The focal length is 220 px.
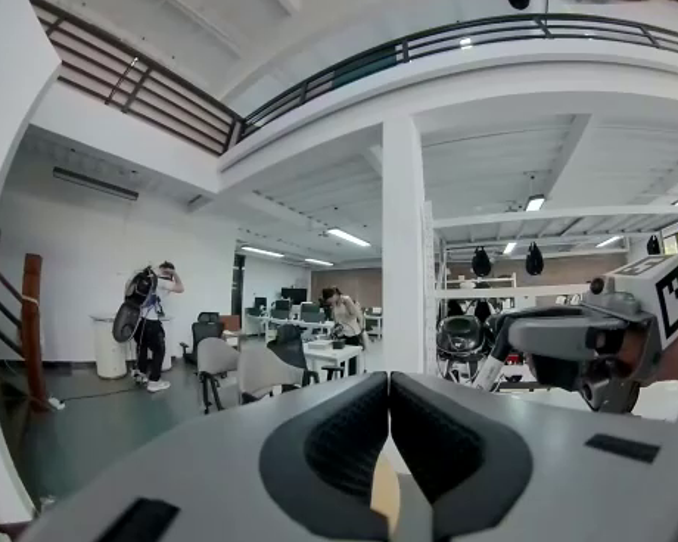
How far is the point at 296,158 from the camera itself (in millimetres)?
1973

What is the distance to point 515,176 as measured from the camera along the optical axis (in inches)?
82.05

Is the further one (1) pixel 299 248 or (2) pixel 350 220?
(1) pixel 299 248

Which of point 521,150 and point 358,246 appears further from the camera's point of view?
point 358,246

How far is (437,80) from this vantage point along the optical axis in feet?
3.910

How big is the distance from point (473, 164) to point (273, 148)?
2195mm

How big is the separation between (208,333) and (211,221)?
1.977 metres

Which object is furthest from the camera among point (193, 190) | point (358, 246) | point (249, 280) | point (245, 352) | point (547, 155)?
point (249, 280)

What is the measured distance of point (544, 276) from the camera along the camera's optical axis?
3.657 m

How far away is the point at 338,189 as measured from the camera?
9.893 ft

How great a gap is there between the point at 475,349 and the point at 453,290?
1.227 ft

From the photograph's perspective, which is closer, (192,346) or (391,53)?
(391,53)

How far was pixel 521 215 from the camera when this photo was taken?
3.209 ft

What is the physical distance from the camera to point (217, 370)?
1.598 m

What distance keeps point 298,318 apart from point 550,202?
5470 millimetres

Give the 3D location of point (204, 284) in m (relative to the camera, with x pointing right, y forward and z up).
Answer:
(-2.346, 3.722, -0.252)

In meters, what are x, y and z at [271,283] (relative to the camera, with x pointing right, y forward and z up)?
(-1.707, 5.705, -0.321)

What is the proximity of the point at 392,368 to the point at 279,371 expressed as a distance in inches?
30.17

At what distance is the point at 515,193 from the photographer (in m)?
2.452

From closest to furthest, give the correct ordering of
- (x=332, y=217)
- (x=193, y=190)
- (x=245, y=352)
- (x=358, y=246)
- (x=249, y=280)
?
(x=245, y=352), (x=193, y=190), (x=332, y=217), (x=358, y=246), (x=249, y=280)

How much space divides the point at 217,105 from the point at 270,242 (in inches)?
124.62

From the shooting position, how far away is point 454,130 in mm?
1633

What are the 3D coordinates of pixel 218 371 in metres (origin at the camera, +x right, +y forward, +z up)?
(-0.946, 1.609, -0.771)
